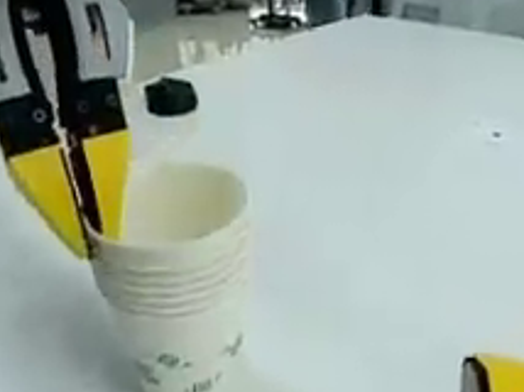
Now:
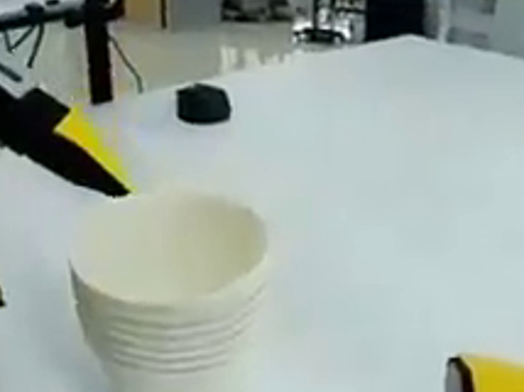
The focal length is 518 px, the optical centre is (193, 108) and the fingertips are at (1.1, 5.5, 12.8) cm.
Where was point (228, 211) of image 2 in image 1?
[213, 180]
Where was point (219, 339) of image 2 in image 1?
[215, 282]
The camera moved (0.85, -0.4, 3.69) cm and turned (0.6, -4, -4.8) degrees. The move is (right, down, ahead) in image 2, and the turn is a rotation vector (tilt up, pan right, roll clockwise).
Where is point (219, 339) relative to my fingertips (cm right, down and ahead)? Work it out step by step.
Match in image 1: (215, 282)
Lens distortion: too large to triangulate
Estimated depth ≈ 15.6 cm
Right of the camera ≈ 0.8 cm
Down from the camera ≈ 7.5 cm
Offset = (right, down, depth) − fingertips = (0.8, 7.5, 15.6) − (1.1, 5.5, 12.8) = (-0.3, 2.0, 2.8) cm
Would closing now pinch that exact spot? no
